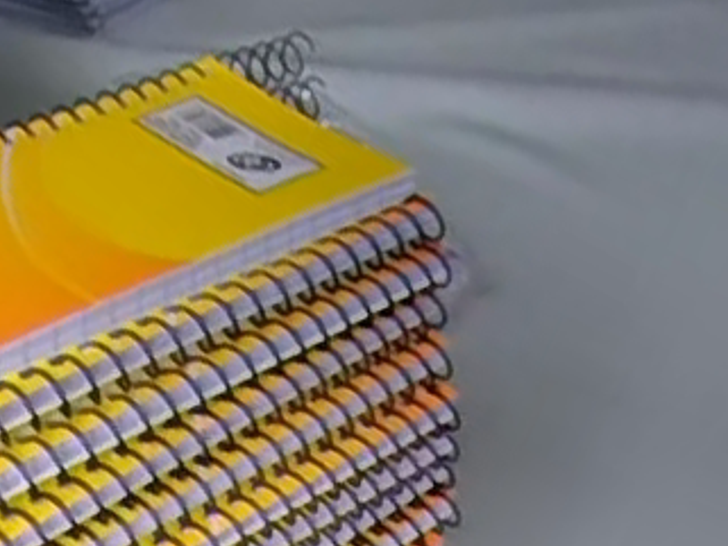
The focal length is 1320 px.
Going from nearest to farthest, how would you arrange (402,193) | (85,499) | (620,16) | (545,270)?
(85,499) → (402,193) → (545,270) → (620,16)

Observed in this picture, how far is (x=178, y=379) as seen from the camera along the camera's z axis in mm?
262

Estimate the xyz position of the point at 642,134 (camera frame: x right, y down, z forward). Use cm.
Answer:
(19.3, -9.6, 91.1)

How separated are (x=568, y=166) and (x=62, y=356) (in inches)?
24.39

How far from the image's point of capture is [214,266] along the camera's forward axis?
0.878ft

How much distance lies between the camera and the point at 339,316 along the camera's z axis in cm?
28.3

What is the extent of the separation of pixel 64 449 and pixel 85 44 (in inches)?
28.75

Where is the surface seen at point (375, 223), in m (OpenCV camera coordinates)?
(0.002, -0.011, 0.285)

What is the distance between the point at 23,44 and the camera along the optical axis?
0.925 m

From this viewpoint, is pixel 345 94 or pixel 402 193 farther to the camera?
pixel 345 94

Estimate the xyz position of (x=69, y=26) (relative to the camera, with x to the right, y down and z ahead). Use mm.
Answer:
(-213, -179, 945)

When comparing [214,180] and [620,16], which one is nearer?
[214,180]

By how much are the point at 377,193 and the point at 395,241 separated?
0.040ft

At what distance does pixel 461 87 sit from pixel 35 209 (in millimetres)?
648

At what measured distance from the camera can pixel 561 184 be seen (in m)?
0.828

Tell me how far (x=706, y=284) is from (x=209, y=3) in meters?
0.530

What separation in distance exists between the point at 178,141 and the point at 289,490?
0.087m

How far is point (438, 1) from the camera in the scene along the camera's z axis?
1.239 meters

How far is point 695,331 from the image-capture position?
32.76 inches

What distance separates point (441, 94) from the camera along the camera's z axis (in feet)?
3.004

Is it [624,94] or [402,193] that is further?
[624,94]

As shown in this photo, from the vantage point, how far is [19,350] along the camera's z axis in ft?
0.800

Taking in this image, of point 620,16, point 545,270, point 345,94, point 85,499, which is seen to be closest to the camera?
point 85,499
